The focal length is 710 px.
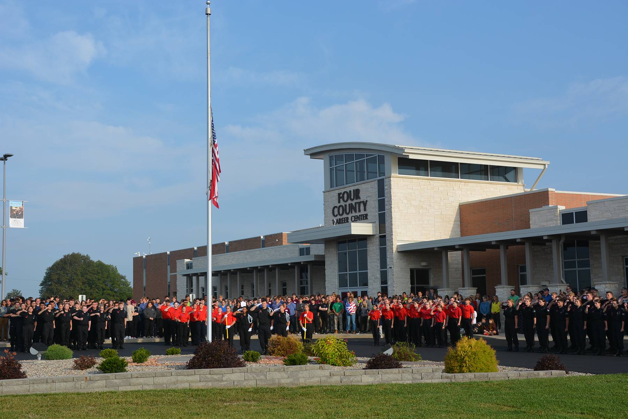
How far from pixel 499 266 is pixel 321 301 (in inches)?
381

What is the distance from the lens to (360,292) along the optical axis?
37844mm

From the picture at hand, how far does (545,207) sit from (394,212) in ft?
25.2

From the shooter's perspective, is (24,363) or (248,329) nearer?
(24,363)

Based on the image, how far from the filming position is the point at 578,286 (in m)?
30.7

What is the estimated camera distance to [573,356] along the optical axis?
60.6 feet

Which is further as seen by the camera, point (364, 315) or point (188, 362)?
point (364, 315)

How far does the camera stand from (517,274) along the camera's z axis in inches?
1325

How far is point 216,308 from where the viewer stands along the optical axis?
23203mm

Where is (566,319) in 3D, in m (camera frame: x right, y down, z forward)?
(7.02, 3.07, 19.67)

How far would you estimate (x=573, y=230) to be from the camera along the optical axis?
27141 millimetres

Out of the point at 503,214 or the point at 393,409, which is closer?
the point at 393,409

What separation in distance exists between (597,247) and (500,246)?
4009mm

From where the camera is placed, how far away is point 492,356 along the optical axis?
13.8m

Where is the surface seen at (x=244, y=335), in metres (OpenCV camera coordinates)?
(-2.02, 3.68, 20.59)

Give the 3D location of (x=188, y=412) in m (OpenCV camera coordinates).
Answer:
(-1.83, 2.96, 10.28)

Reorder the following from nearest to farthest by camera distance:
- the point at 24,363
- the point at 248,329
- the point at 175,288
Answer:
the point at 24,363 → the point at 248,329 → the point at 175,288

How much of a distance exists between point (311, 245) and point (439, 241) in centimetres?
1383

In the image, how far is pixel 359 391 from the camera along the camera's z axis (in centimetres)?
1207

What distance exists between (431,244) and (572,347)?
1452 cm

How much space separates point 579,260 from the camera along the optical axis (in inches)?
1208

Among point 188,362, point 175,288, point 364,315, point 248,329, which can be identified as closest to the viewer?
point 188,362

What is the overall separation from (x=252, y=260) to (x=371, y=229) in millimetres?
18270
